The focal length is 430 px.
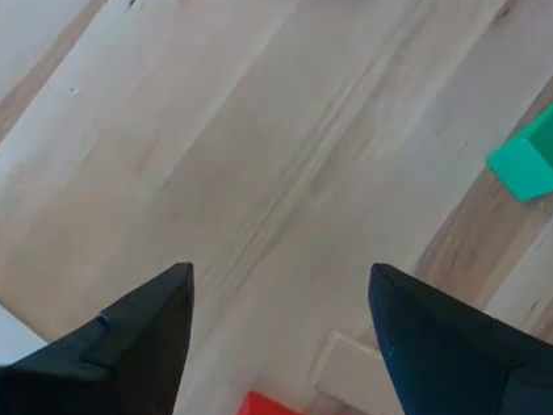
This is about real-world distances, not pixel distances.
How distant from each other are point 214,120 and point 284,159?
44mm

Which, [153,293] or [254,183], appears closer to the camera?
[153,293]

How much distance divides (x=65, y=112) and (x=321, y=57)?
14.5 cm

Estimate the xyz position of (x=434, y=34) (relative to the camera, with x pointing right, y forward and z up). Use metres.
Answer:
(0.086, 0.238, 0.095)

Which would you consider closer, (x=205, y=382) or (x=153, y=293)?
(x=153, y=293)

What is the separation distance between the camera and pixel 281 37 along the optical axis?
9.26 inches

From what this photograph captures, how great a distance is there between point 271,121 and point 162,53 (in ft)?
0.235

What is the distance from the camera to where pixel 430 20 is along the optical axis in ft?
0.783

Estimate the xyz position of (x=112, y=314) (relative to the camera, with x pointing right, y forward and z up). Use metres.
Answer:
(-0.029, 0.073, -0.019)

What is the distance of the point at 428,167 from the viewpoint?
23.5cm

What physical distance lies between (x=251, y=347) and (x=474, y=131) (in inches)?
6.60

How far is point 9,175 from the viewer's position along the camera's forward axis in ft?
0.744

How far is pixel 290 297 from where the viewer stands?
230mm

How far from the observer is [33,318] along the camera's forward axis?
0.224m

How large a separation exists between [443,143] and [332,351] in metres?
0.127

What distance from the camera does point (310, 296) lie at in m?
0.230

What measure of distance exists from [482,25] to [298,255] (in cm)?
16.1

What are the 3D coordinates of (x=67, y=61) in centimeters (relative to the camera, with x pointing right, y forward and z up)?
(-11.7, 23.0, 8.2)

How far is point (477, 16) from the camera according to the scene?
9.43 inches

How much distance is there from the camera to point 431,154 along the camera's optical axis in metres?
0.235

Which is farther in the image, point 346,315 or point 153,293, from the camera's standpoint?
point 346,315
